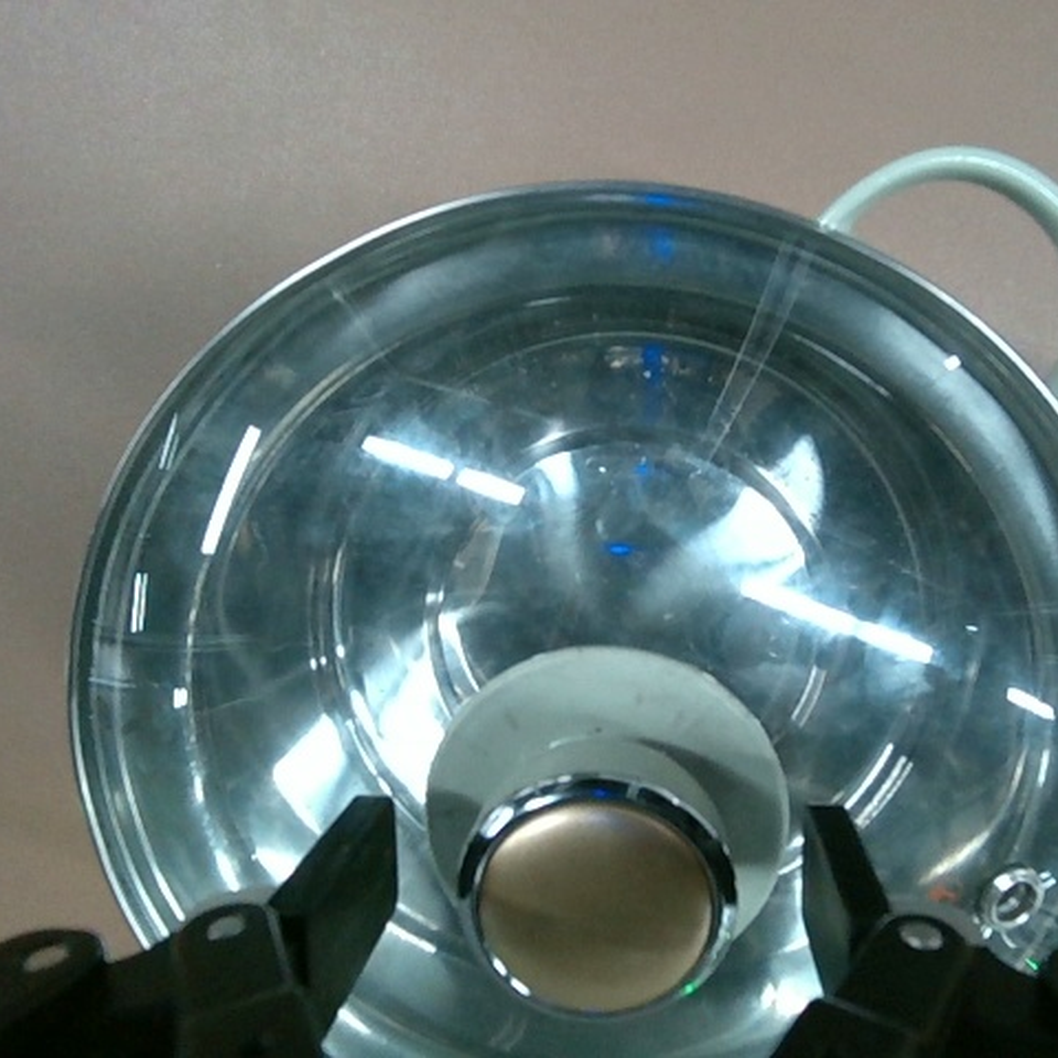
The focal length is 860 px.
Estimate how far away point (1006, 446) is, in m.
0.178
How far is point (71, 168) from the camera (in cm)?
29.5
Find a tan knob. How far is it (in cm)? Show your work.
Pixel: (598, 889)
Edges: (499, 837), (691, 971)
Size in pixels = √((691 − 499)² + (971 − 837)²) = 234 px
Actual size ≈ 3.6 cm
Distance = focal length × actual size / size in pixels = 860 × 3.6 / 234 = 13.2 cm
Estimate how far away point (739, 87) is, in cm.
28.6
